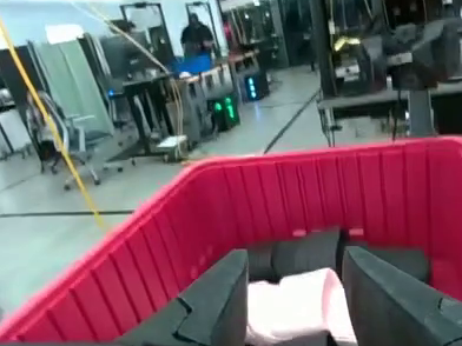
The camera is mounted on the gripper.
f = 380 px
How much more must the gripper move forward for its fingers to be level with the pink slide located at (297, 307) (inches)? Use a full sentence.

Ignoring sideways offset, the pink slide located at (297, 307) is ahead of the fingertips along the approach axis by 11.6 in.

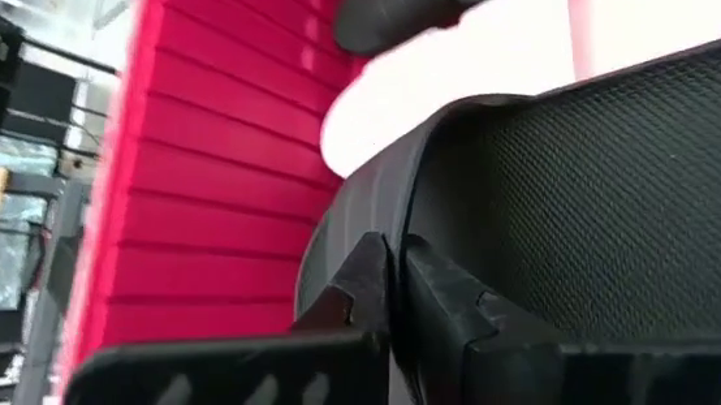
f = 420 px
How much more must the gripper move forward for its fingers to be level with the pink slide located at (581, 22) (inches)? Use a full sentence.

Ignoring sideways offset, the pink slide located at (581, 22) is ahead of the fingertips along the approach axis by 4.7 in.

